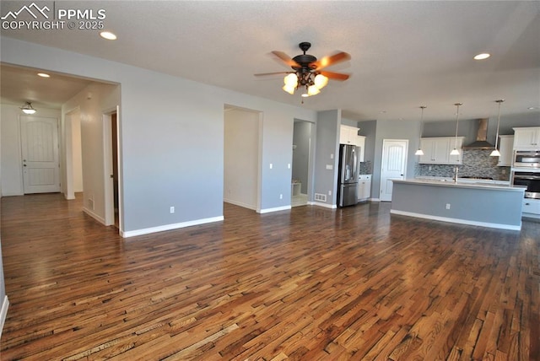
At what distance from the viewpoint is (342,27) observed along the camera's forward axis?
2664mm

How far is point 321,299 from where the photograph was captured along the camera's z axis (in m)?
2.54

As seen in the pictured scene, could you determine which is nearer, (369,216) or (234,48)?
(234,48)

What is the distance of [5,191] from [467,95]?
40.1 ft

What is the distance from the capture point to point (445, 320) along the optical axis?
2.27 metres

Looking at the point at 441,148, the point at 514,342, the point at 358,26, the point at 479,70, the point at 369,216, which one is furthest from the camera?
the point at 441,148

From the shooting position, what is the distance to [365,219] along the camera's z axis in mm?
5992

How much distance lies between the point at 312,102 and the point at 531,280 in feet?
16.2

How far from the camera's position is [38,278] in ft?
9.13

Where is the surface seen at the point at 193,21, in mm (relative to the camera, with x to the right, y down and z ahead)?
(-788, -1642, 2635)

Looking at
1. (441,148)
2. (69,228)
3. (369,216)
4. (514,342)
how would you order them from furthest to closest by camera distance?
(441,148) > (369,216) > (69,228) > (514,342)

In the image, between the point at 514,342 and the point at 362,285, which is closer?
the point at 514,342

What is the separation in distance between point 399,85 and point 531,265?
132 inches

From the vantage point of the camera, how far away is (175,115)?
15.0 feet

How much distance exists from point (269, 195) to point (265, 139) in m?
1.40

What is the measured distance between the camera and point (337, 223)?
5.58m

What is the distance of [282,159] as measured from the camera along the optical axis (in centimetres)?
668

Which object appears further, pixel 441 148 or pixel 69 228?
pixel 441 148

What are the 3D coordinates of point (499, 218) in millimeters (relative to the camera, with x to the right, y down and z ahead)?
(4913, 823, 5473)

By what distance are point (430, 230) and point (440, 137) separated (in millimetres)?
4624

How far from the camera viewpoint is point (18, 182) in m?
7.77

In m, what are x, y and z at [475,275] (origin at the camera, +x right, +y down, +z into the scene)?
(2.55, 1.18, 3.17)

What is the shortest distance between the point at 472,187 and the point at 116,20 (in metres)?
7.02
